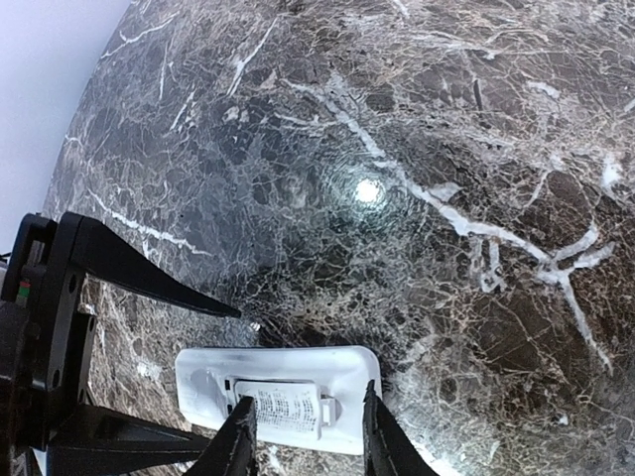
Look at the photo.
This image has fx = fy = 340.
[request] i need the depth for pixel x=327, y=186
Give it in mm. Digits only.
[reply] 170
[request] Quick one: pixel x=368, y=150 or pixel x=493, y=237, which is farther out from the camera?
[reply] pixel x=368, y=150
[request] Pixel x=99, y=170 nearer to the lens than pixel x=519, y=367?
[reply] No
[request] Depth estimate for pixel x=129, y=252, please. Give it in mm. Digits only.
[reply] 119
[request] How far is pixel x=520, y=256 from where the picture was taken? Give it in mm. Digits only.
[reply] 116
